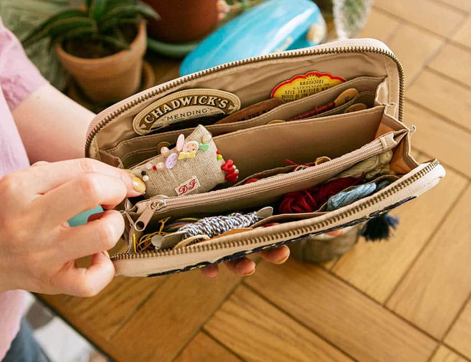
**Estimate the camera's range to the terracotta flower pot seen at 108,70. In inches, please. A rough figure will do. Answer in JSON.**
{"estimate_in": 29}

**If you stretched a string from the blue and white twine seen at 218,225 straight to the terracotta flower pot seen at 108,70, how long would it be, in inches? A rough figure will do. Answer in JSON.**
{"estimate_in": 14}

**Is the spot at 405,274 less than 20 inches from the camera? Answer in JSON.**
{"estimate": false}

**what is distance of the blue and white twine seen at 218,225 to the camera
In inches, please. A rough figure will do. Answer in JSON.**
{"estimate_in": 17}

**Distance of the open sewing kit seen at 260,155 from the lens, in inches? A rough figure will do. Answer in JSON.**
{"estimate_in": 19}

**How far away from the viewer does the embroidery floss skein seen at 314,196 sit, in inches? A rough figure will do. Answer in JSON.**
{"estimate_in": 19}

